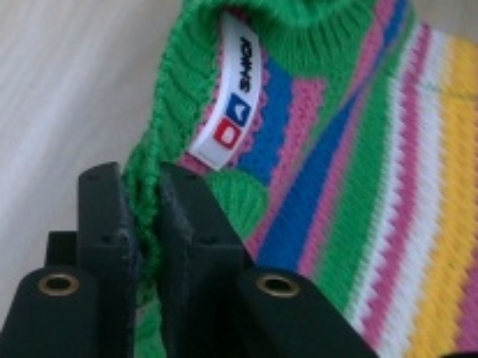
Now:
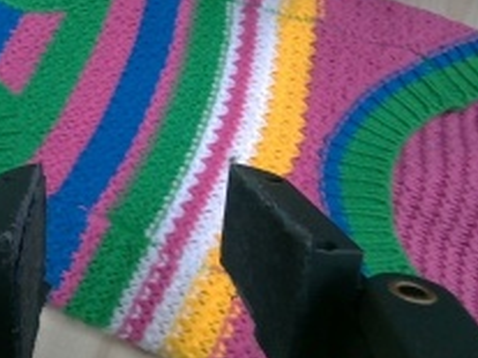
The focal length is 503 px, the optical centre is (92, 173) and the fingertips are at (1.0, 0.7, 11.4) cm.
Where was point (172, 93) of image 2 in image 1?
[343, 181]
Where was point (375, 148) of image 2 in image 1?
out of view
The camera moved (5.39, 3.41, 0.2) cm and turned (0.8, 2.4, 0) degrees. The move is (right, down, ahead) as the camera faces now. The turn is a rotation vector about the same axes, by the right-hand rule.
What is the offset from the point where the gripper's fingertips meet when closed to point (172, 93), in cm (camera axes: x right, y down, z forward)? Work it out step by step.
Same point in image 1: (343, 181)
Lens distortion: small
Without the rotation = (343, 181) rotated by (-0.8, -2.4, 0) degrees = (317, 188)
Parallax in x = 317 - 172 = 145 px
Pixels from centre = 317 - 92 = 225 px
Depth = (focal length * move right - pixels from centre * move ahead) / parallax = (503 * 5.39 - 225 * 0.2) / 145 = (2711.17 - 45) / 145 = 2666.17 / 145 = 18.4 cm
Right of the camera = (x - centre x) * depth / focal length = (172 - 92) * 18.4 / 503 = 2.9 cm
Down from the camera = (y - centre y) * depth / focal length = (93 - 173) * 18.4 / 503 = -2.9 cm
From the fingertips = (right, down, depth) - fingertips = (2.9, -2.9, 18.4) - (1.0, 0.7, 11.4) = (1.9, -3.6, 7.0) cm
Between the fingers? no
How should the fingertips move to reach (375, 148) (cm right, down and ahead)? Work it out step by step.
Same point in image 1: out of view, so can't triangulate
Depth by eye: about 17.5 cm
Right of the camera = (x - centre x) * depth / focal length = (375 - 92) * 17.5 / 503 = 9.8 cm
Down from the camera = (y - centre y) * depth / focal length = (148 - 173) * 17.5 / 503 = -0.9 cm
From the fingertips = (right, down, depth) - fingertips = (9.8, -0.9, 17.5) - (1.0, 0.7, 11.4) = (8.8, -1.6, 6.1) cm
Between the fingers? no
